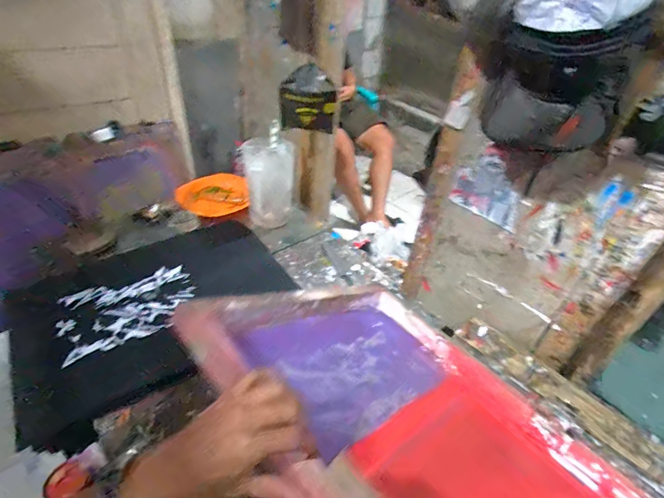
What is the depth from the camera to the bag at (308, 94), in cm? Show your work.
Edge pixels: (309, 62), (309, 130)
Physical size parallel to the image plane ≈ 17.3 cm
Apparent size = 130 - 62 = 68 px
Focal length ≈ 370 px
Distance from the camera = focal length × physical size / apparent size = 370 × 17.3 / 68 = 94.1 cm
